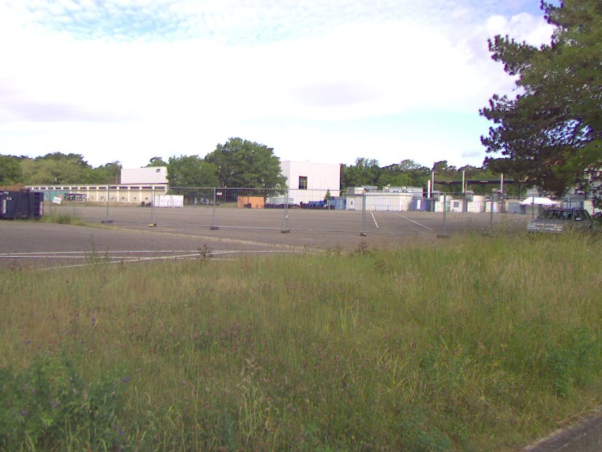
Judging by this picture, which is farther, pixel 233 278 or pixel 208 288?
pixel 233 278

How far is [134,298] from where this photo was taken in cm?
642

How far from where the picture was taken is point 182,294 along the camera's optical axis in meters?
6.97

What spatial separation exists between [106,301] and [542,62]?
84.6 ft

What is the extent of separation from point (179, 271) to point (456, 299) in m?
3.86

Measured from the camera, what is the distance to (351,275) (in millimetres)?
9205

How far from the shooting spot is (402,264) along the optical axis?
9.67m

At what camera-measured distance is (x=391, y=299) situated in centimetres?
766

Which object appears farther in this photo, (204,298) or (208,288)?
(208,288)

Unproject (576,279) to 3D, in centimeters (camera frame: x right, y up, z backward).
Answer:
(320, -61, -789)

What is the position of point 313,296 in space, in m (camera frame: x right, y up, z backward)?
(0.12, -0.76, -6.92)

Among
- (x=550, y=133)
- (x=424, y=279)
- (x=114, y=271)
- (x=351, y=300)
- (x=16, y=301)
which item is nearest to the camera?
(x=16, y=301)

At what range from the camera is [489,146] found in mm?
35693

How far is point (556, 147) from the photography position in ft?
110

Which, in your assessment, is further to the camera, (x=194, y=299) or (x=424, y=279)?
(x=424, y=279)

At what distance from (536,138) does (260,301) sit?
2857 centimetres

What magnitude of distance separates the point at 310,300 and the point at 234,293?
874mm

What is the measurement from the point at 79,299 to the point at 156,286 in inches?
47.3

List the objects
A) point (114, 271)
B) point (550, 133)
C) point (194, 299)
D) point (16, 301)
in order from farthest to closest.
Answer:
point (550, 133) > point (114, 271) > point (194, 299) > point (16, 301)

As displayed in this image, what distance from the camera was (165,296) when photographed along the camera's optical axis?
6575 mm

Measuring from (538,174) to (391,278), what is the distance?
85.3ft

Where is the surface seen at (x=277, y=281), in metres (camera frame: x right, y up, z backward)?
(-0.34, -0.73, -8.33)

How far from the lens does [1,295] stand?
604 centimetres
